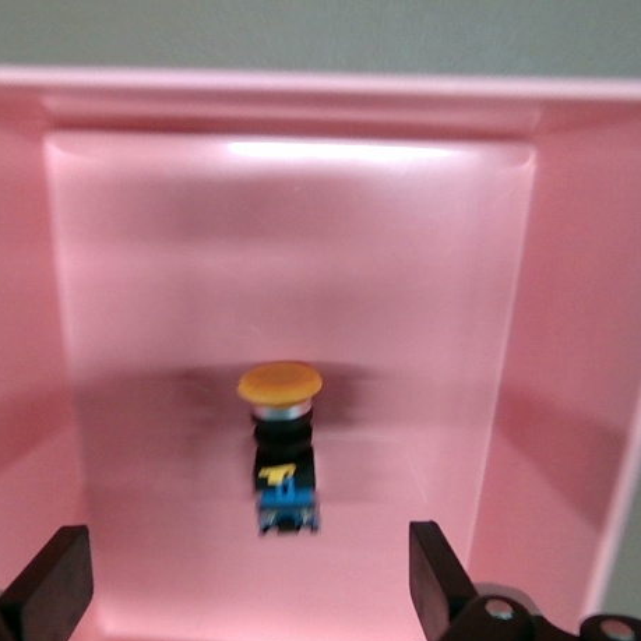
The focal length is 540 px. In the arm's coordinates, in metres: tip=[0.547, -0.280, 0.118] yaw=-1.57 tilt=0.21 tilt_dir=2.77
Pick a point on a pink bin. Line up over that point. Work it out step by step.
Pink bin: at (90, 243)
Going straight down, the gripper lands at: (276, 409)
Error right in the image ≈ -0.090 m
Error up in the image ≈ 0.071 m
Image right, in the arm's axes = (cos(yaw), sin(yaw)) = (cos(-1.57), sin(-1.57)) = (0.001, -1.000)
Image up, in the arm's axes = (-sin(yaw), cos(yaw)) = (1.000, 0.001)
Move = error right × image right + error up × image up = -0.090 × (0.001, -1.000) + 0.071 × (1.000, 0.001) = (0.071, 0.090) m
Target = tip + move = (0.547, -0.280) + (0.071, 0.090) = (0.618, -0.190) m
Distance to move = √(0.071² + 0.090²) = 0.115 m
Lined up already (within 0.02 m)? 0.115 ≥ 0.02, so no
